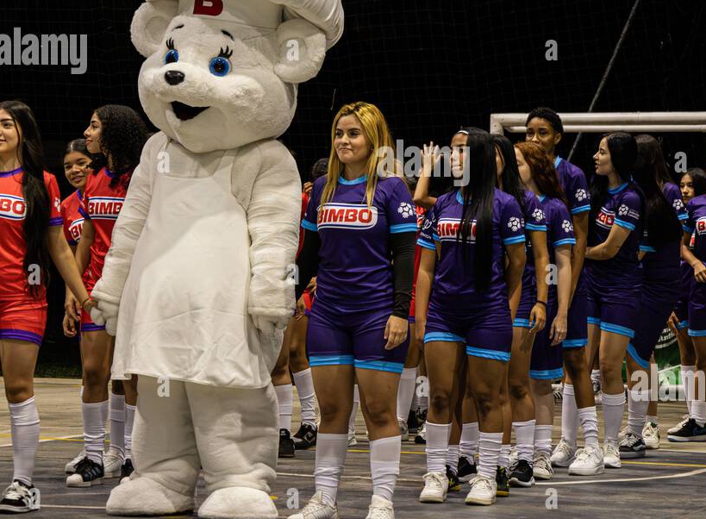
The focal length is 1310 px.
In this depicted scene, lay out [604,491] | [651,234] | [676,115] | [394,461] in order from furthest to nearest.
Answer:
[676,115] → [651,234] → [604,491] → [394,461]

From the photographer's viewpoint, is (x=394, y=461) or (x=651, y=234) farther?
(x=651, y=234)

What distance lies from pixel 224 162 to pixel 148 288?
709mm

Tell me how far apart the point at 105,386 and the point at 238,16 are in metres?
2.60

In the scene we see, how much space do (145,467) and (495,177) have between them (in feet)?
7.58

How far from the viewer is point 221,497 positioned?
6.07 metres

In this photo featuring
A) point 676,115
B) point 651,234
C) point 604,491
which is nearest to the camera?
point 604,491

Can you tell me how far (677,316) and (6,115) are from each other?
6224 millimetres

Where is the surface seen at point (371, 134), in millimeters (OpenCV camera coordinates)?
(89, -587, 6153)

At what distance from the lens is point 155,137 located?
654 cm

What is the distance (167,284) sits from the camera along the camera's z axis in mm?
6092

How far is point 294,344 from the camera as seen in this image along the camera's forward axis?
9.75 meters

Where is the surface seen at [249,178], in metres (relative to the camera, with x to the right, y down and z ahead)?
(-0.50, -0.39, 6.33)

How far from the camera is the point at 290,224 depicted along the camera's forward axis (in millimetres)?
6262

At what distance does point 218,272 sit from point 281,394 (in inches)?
127

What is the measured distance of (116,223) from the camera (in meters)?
6.52

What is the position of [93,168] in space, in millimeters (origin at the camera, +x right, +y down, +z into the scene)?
(-1527, -537, 7788)

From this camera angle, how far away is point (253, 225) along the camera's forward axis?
20.5 ft

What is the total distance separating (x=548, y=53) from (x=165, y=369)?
9.73 metres

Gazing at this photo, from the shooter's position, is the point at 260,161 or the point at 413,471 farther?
the point at 413,471

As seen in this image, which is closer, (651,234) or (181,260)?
(181,260)

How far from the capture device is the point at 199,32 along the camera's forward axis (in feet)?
20.6

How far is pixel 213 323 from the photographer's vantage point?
6.03 metres
